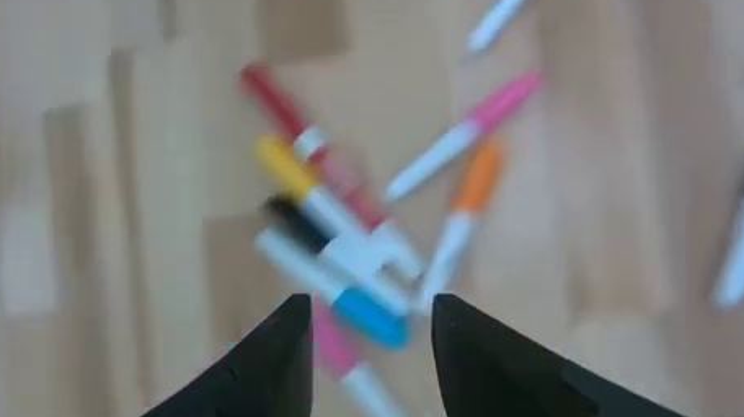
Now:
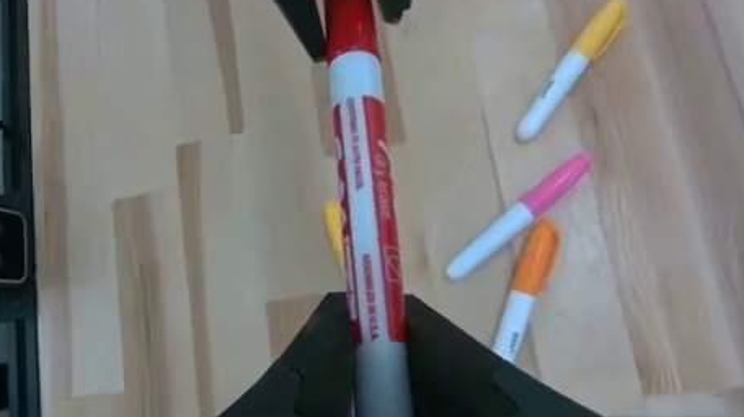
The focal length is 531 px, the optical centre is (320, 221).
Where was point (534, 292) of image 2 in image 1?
[475, 212]
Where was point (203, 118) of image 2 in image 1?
[136, 20]
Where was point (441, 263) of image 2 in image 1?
[382, 181]
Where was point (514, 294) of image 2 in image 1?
[456, 213]
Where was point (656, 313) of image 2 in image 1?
[594, 236]
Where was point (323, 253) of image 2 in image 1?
[257, 168]
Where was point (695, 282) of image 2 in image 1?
[636, 206]
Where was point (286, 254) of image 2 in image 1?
[223, 170]
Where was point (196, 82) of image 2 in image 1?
out of view
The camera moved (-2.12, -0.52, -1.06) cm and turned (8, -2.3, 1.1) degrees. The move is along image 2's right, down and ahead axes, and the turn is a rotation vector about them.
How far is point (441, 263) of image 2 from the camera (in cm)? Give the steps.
Same point in image 1: (382, 181)
Lens distortion: small
Without the rotation = (382, 181) rotated by (-8, 2.3, -1.1) degrees = (404, 254)
Shift in x = 404 - 441 = -37 px
Pixels from centre = 404 - 320 = 84 px
Depth = (focal length * move right - pixels from centre * move ahead) / shift = (531 * (-2.12) - 84 * (-1.06)) / (-37) = (-1125.72 - (-89.04)) / (-37) = -1036.68 / (-37) = 28.0 cm
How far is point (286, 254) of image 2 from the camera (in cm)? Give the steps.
Same point in image 1: (223, 170)
Lens distortion: small
Without the rotation = (223, 170) rotated by (-8, 2.3, -1.1) degrees = (245, 246)
Shift in x = 245 - 286 = -41 px
Pixels from centre = 245 - 320 = -75 px
Depth = (focal length * move right - pixels from centre * move ahead) / shift = (531 * (-2.12) - (-75) * (-1.06)) / (-41) = (-1125.72 - 79.5) / (-41) = -1205.22 / (-41) = 29.4 cm
